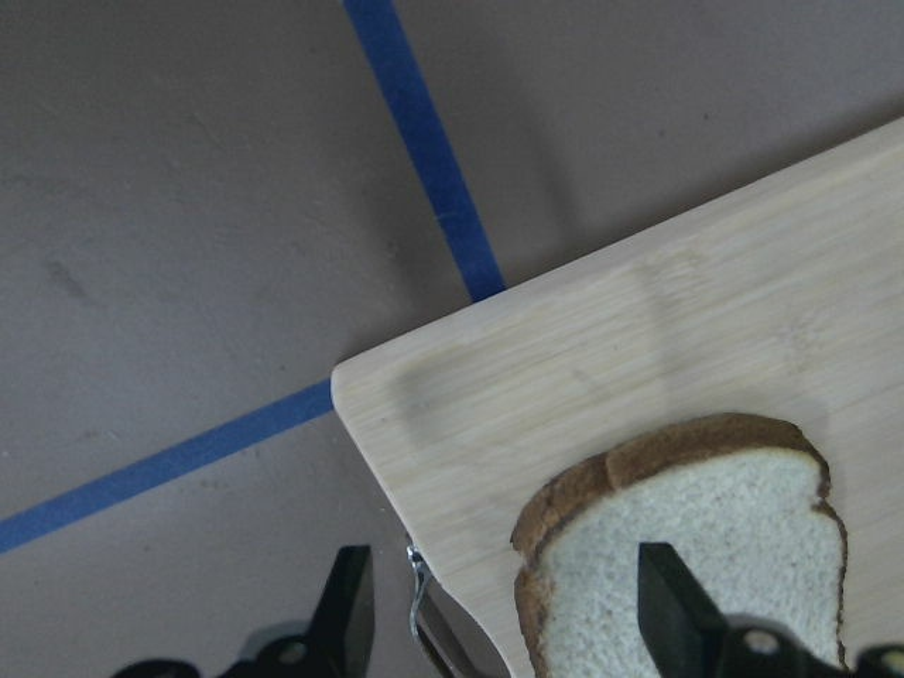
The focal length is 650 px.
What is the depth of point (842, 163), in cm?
16.6
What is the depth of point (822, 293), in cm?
17.6
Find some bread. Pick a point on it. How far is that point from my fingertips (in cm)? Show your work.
Where the fingertips would meet: pixel (504, 580), depth ≈ 16.0 cm
Bread: pixel (729, 488), depth ≈ 18.4 cm
Forward = object depth - fingertip depth = 18.4 - 16.0 = 2.4 cm
Right of the fingertips ≈ 6.5 cm
Down from the fingertips ≈ -1.7 cm
Distance = √(forward² + right² + down²) = √(2.4² + 6.5² + (-1.7)²) = 7.1 cm
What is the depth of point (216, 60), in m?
0.141
